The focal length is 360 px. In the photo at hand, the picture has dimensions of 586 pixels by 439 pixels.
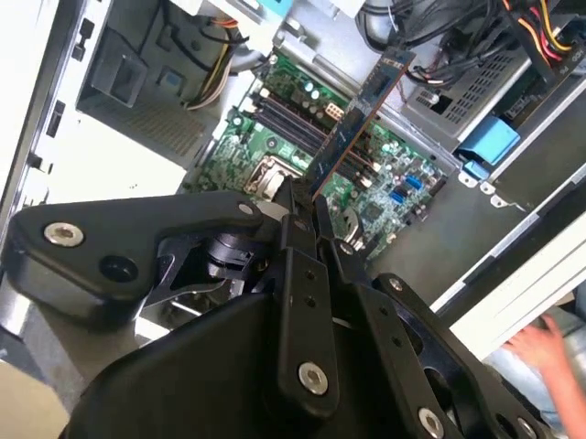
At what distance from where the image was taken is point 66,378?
0.197 ft

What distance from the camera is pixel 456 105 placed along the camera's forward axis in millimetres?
293

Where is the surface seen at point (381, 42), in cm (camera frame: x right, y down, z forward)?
(9.1, -18.0, 36.6)

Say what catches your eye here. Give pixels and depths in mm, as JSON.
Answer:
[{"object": "green motherboard", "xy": [276, 137], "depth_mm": 396}, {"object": "ram", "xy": [357, 120], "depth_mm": 149}]

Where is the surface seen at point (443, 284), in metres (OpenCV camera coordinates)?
(0.144, 0.063, 0.343)

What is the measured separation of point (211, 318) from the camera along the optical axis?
0.242 feet

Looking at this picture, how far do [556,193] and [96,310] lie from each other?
0.307 metres

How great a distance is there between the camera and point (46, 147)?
9.51 inches

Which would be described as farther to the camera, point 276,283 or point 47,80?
point 47,80

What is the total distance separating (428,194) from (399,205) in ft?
0.115

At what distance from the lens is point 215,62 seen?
1.185 ft

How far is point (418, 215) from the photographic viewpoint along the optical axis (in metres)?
0.436

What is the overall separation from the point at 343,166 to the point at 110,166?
0.789 feet

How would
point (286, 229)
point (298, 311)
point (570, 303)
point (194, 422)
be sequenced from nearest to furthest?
point (194, 422) < point (298, 311) < point (286, 229) < point (570, 303)

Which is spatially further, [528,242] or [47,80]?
[528,242]

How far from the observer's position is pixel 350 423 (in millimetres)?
65

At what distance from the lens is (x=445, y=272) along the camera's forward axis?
35.1 centimetres

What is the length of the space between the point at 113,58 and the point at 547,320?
1.059 m
